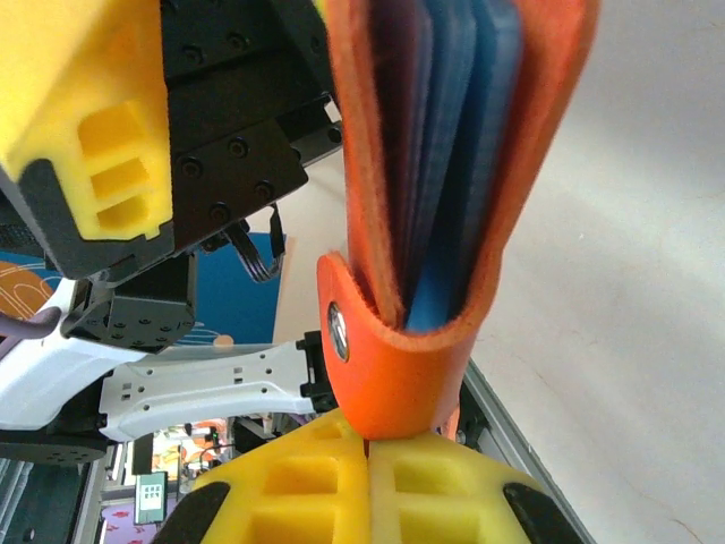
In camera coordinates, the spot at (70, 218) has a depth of 8.0 cm.
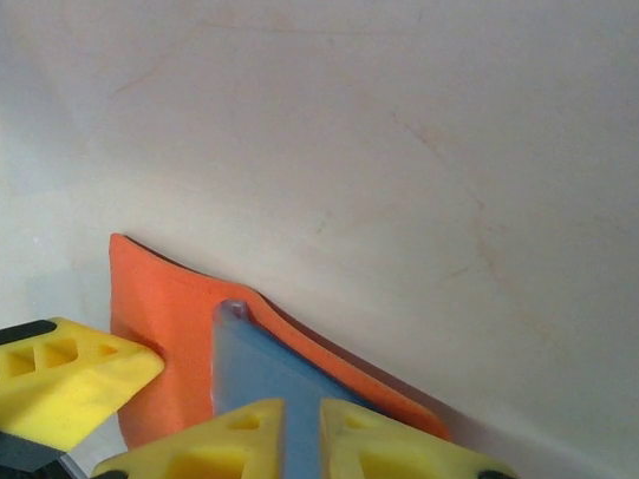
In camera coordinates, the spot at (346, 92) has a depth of 10.2 cm.
